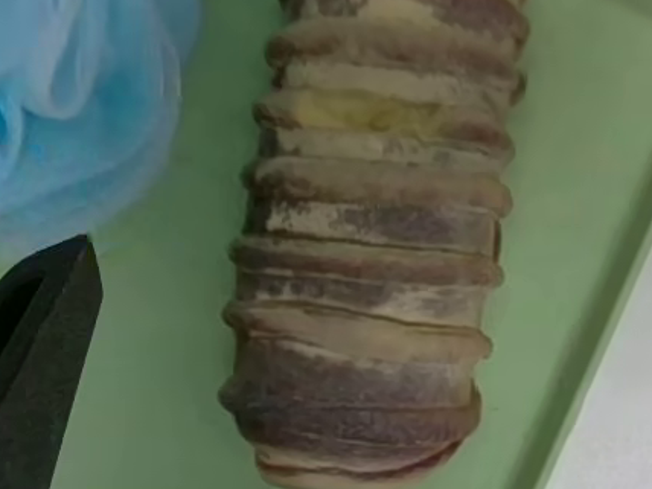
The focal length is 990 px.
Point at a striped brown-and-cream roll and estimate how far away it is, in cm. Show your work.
Pixel: (369, 247)
Edge pixels: (246, 177), (507, 216)
Span in the image = sqrt((507 - 246)^2 + (216 - 177)^2) = 264 px
True span ≈ 6.6 cm
Distance from the camera = focal length * true span / span in the image = 990 * 6.6 / 264 = 24.8 cm
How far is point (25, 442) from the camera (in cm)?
9.6
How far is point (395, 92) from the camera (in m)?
0.24
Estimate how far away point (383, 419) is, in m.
0.24
